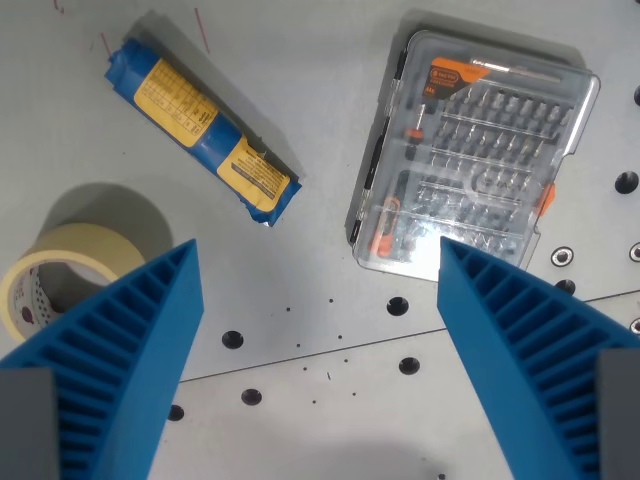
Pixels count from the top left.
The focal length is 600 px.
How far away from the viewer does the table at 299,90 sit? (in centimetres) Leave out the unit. 42.3
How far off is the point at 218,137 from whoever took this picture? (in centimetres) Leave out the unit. 40.7
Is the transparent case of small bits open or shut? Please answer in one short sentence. The transparent case is shut.
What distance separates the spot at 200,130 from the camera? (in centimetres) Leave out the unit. 40.4
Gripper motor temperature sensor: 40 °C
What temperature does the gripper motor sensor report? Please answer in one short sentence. The gripper motor sensor reports 40 °C.
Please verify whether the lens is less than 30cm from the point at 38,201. No
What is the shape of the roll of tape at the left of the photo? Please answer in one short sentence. The roll of tape is ring-shaped.
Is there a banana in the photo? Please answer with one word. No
